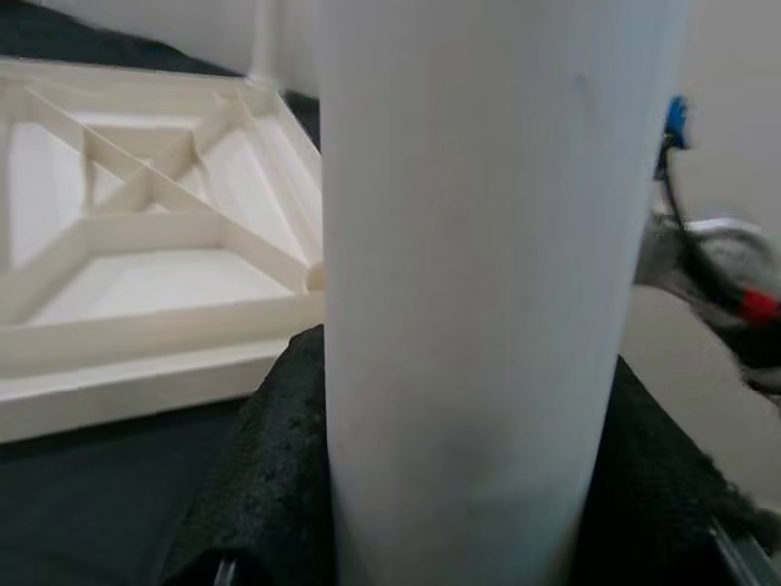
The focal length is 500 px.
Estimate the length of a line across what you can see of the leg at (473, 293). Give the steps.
Actual size ~ 3.6 cm
Opposite edges: (327, 293), (629, 293)
Size in pixels = 629 - 327 = 302 px
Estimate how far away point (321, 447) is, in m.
0.063
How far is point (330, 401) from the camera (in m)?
0.063
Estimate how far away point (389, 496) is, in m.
0.058
